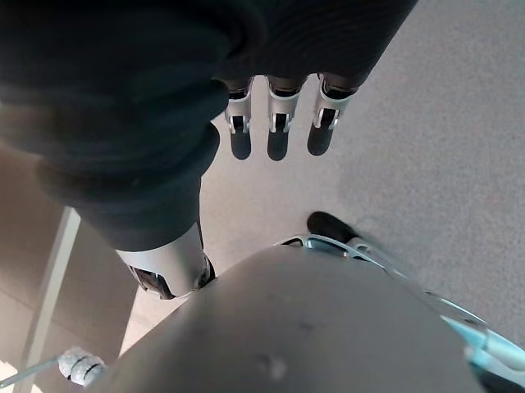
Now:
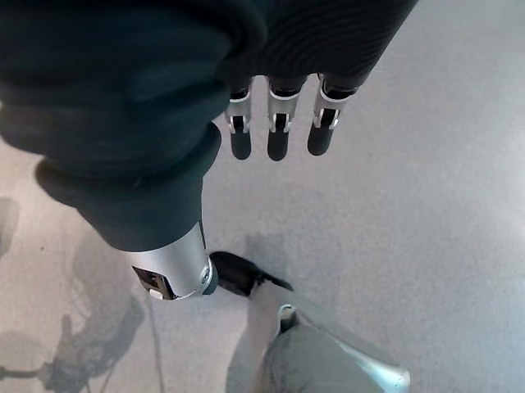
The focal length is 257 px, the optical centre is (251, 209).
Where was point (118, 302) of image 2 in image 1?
[232, 237]
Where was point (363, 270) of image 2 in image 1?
[471, 261]
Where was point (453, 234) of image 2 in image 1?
out of view
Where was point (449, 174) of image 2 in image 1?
out of view
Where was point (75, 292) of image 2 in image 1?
[204, 223]
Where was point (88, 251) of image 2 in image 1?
[215, 195]
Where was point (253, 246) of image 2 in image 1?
[353, 214]
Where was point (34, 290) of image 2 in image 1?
hidden
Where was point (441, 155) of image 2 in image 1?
out of view
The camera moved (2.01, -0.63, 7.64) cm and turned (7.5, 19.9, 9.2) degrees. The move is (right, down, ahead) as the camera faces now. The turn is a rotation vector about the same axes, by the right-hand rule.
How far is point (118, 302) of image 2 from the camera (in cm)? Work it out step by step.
Same point in image 1: (232, 237)
Lens distortion: small
Without the rotation = (232, 237) rotated by (-7.5, -19.9, -9.2) degrees = (143, 287)
Parallax in x = 143 − 118 = 25 px
Pixels from centre = 143 − 251 = -108 px
Depth = (focal length × move right − pixels from centre × move ahead) ÷ parallax = (257 × 2.01 − (-108) × 7.64) ÷ 25 = (516.57 − (-825.12)) ÷ 25 = 1341.69 ÷ 25 = 53.7 cm
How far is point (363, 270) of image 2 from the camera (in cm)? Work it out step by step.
Same point in image 1: (471, 261)
Lens distortion: small
Without the rotation = (471, 261) rotated by (-7.5, -19.9, -9.2) degrees = (358, 260)
Parallax in y = 260 − 270 = -10 px
Pixels from centre = 260 − 209 = 51 px
Depth = (focal length × move down − pixels from centre × move ahead) ÷ parallax = (257 × (-0.63) − 51 × 7.64) ÷ (-10) = (-161.91 − 389.64) ÷ (-10) = -551.55 ÷ (-10) = 55.2 cm
